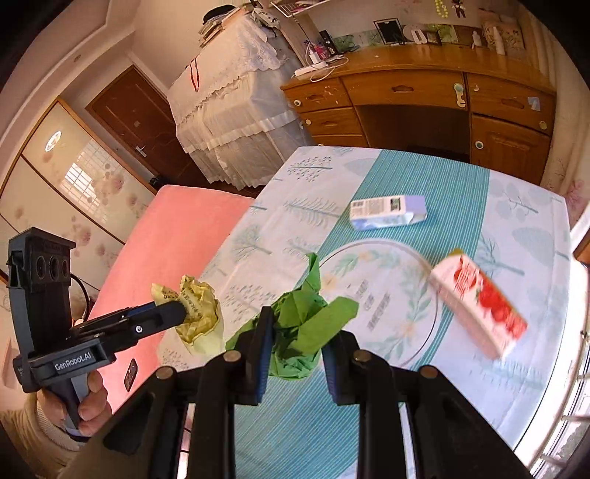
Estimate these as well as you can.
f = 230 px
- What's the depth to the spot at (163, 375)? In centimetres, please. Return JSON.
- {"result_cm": 6.1}
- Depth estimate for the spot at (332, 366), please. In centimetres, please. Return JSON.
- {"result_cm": 7.9}
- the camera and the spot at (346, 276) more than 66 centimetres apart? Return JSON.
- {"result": false}
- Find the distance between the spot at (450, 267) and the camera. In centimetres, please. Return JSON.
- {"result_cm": 21.2}
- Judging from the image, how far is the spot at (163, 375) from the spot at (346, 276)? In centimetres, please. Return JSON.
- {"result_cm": 28.5}
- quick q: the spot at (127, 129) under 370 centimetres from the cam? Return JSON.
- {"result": true}
